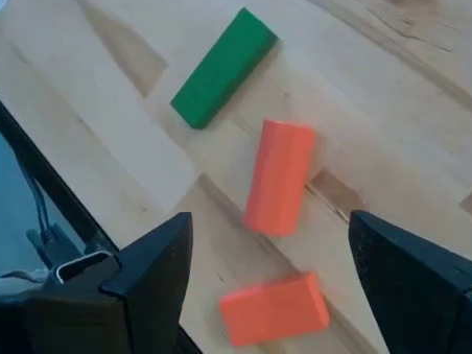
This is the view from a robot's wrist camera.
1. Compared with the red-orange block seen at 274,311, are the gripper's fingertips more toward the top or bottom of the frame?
top
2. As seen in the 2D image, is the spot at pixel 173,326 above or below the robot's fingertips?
below
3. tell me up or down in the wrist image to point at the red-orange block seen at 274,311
down
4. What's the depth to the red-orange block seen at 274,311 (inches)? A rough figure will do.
approx. 8 in
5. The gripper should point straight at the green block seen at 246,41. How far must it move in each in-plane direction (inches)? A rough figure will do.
0 in left, 2 in up
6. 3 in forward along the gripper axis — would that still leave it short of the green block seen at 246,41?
yes
